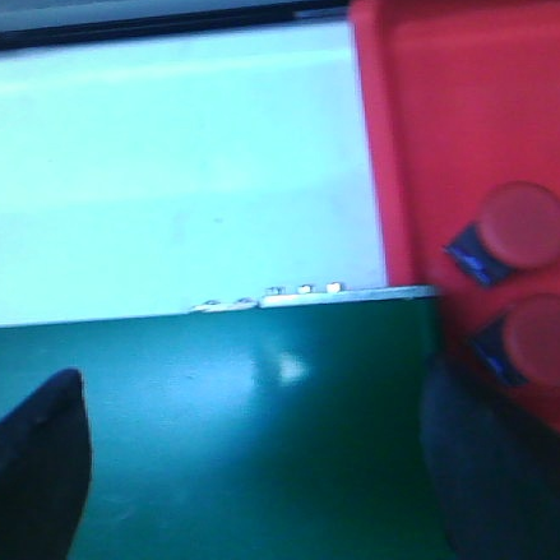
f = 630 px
Are my fingertips within 41 cm of the red button seen at (522, 222)? Yes or no? -> Yes
need to line the fingers up with the red tray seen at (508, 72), which way, left or right? -> Right
tcp to the red tray along the approach axis, how far
I need it in centimetres. -> 27.3 cm
